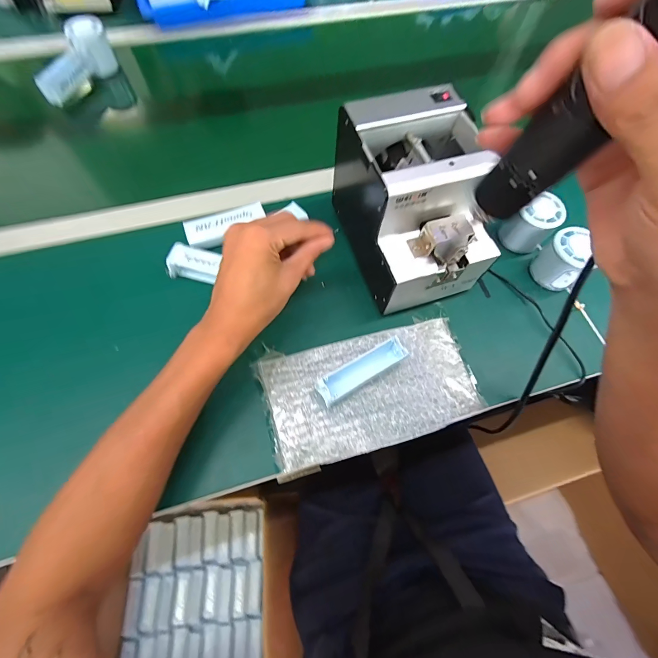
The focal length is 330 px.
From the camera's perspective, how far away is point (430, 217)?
342 mm

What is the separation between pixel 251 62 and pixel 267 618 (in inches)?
43.51

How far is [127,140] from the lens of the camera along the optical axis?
1316mm

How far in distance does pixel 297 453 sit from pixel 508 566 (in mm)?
329

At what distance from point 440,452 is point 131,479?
0.52m

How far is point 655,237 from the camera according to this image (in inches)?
5.66

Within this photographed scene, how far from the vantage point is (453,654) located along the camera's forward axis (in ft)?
1.01

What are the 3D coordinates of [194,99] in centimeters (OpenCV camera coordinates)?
(-43.3, -74.1, 106.1)

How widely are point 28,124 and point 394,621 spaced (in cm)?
188.8

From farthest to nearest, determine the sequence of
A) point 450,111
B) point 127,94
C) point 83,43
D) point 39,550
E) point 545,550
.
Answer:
point 545,550 > point 127,94 > point 83,43 > point 450,111 > point 39,550

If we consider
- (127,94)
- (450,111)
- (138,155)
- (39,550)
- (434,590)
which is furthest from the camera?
(138,155)

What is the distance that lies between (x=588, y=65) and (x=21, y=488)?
904 millimetres

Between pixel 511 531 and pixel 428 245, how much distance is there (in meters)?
0.45

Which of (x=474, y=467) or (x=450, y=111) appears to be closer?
(x=450, y=111)

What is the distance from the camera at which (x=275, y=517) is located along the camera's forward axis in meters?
0.59

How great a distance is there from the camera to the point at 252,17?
651 mm

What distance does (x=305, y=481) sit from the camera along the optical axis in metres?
0.58

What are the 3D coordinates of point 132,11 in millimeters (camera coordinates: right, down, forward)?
(-379, -614, 636)

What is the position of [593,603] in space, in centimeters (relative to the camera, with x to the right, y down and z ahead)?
(67.3, 70.0, 83.7)

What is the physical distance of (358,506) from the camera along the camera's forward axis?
1.668 feet

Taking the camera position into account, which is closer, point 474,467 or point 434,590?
point 434,590

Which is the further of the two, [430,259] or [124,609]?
[124,609]

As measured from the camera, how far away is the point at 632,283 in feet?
0.58
